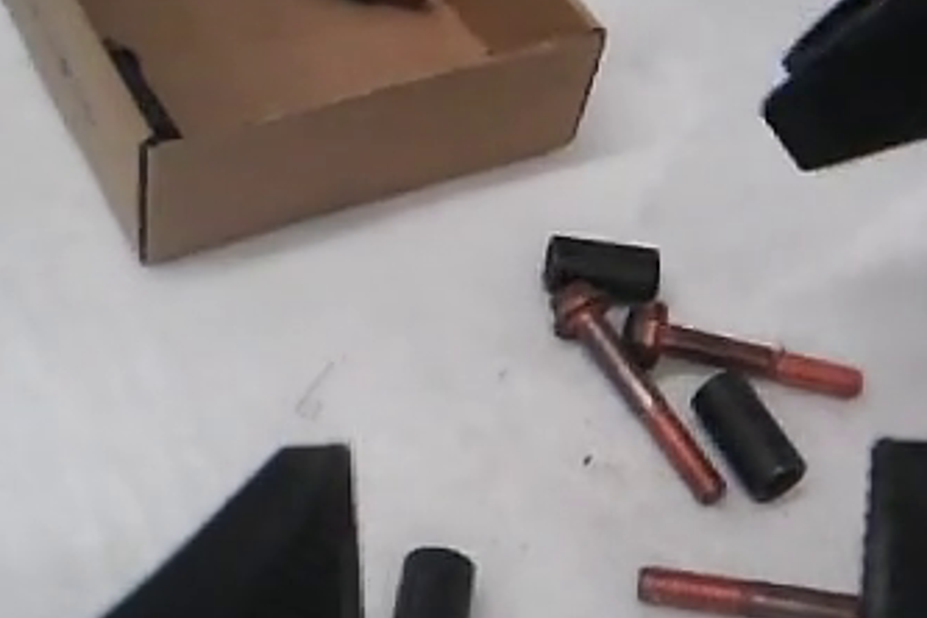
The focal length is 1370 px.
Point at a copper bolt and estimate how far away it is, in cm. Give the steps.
Location: (577, 304)
Edge pixels: (560, 289), (725, 488)
Size in the image = sqrt((725 - 560)^2 + (488 - 289)^2) = 259 px
Actual size: about 7.4 cm
Depth = focal length * actual size / size in the image = 1370 * 7.4 / 259 = 39.1 cm
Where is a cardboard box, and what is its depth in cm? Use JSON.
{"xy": [335, 118], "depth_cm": 38.0}
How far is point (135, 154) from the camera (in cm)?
35.9
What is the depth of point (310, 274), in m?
0.395
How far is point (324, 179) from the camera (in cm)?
39.7
